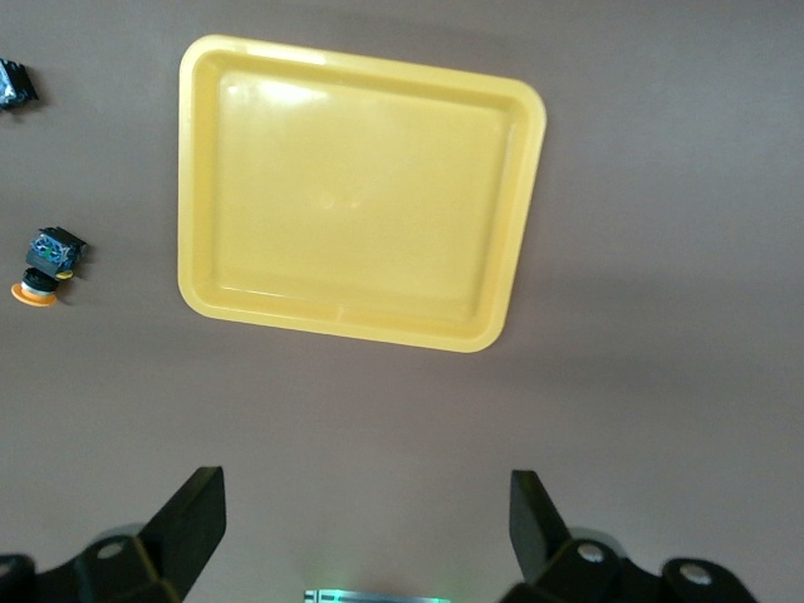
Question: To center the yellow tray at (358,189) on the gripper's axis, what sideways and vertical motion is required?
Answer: left: 3.3 centimeters; up: 13.6 centimeters

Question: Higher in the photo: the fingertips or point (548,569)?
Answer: the fingertips

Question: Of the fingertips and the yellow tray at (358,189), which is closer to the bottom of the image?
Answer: the fingertips

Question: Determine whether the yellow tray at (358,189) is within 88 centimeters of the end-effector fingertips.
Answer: yes

